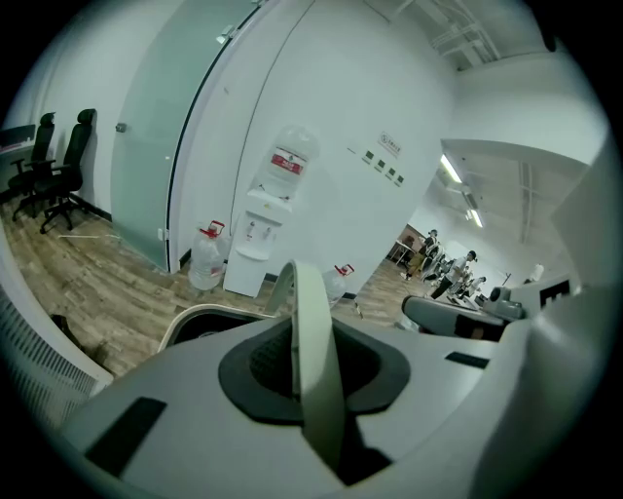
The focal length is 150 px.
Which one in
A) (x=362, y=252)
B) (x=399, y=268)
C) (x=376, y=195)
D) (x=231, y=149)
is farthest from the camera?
(x=399, y=268)

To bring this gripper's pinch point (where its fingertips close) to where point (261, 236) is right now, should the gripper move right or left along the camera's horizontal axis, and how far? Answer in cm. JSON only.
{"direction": "left", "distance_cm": 32.8}

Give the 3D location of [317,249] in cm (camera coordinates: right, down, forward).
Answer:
(7.2, 2.2, 133.6)

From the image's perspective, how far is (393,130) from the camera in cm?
91.3

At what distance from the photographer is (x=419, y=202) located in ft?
4.154

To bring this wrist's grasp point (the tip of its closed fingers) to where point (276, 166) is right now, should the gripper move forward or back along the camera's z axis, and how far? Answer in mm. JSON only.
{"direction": "forward", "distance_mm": 648}

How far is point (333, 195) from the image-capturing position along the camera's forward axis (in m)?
1.121

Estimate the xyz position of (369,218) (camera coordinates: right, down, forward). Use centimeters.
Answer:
(54.1, -25.4, 126.9)

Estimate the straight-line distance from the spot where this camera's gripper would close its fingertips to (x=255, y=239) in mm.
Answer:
916

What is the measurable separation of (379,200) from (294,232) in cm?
79.9

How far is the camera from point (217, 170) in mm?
878

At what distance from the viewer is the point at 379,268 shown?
321.0 cm

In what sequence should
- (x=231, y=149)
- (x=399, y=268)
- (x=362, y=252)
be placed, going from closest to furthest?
1. (x=231, y=149)
2. (x=362, y=252)
3. (x=399, y=268)

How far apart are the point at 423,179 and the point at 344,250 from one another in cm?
108.2

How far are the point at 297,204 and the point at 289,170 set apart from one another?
0.353m

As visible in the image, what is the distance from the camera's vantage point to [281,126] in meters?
0.820

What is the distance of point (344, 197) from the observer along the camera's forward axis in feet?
3.747

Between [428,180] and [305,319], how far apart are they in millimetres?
1764

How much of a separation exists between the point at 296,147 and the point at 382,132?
2.510ft

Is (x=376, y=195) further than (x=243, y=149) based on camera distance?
Yes

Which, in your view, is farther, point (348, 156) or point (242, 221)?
point (348, 156)

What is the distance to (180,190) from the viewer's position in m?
0.713

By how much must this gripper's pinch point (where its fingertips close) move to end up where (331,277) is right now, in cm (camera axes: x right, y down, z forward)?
(18.7, 22.5, 119.4)

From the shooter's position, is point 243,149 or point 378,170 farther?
point 378,170

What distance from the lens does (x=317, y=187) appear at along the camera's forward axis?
1075mm

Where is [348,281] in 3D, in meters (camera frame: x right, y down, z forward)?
(0.443, 0.393, 1.611)

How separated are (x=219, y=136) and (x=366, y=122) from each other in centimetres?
106.8
